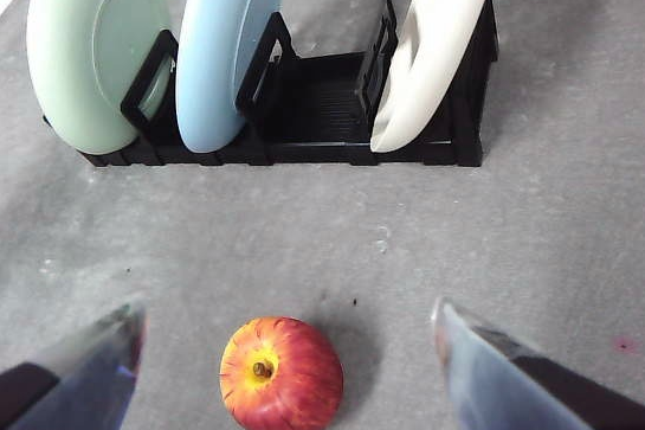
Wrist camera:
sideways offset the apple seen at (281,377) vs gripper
0.2 inches left.
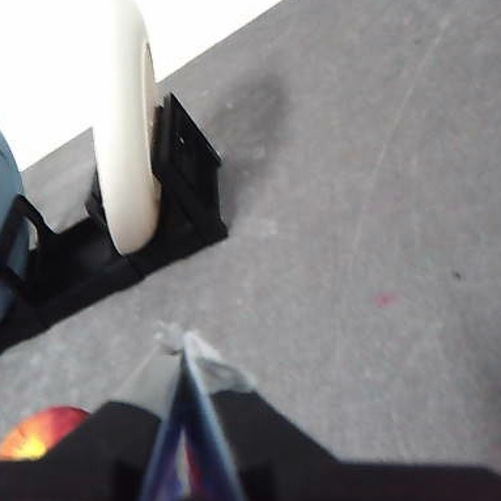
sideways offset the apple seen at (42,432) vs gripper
2.8 inches left.
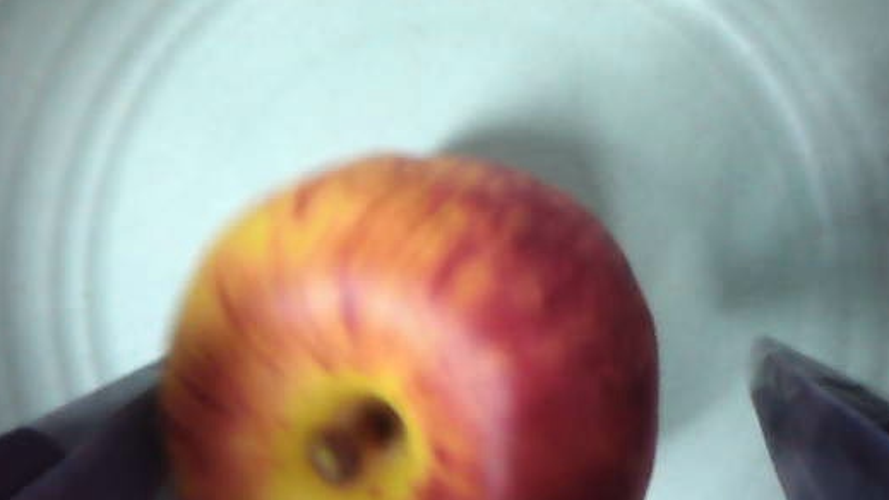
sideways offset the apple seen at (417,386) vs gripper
0.3 inches left.
